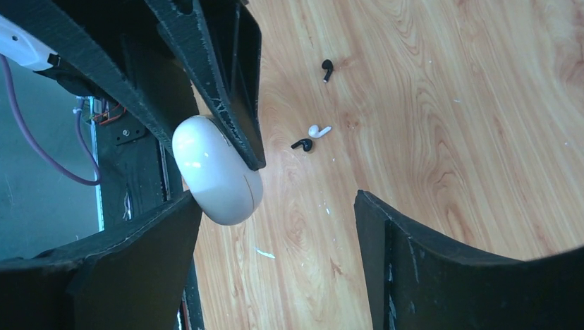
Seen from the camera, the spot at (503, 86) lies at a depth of 37.9 cm.
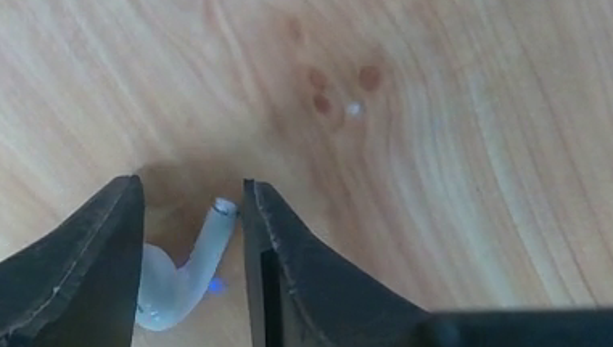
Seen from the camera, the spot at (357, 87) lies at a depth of 14.8 cm.
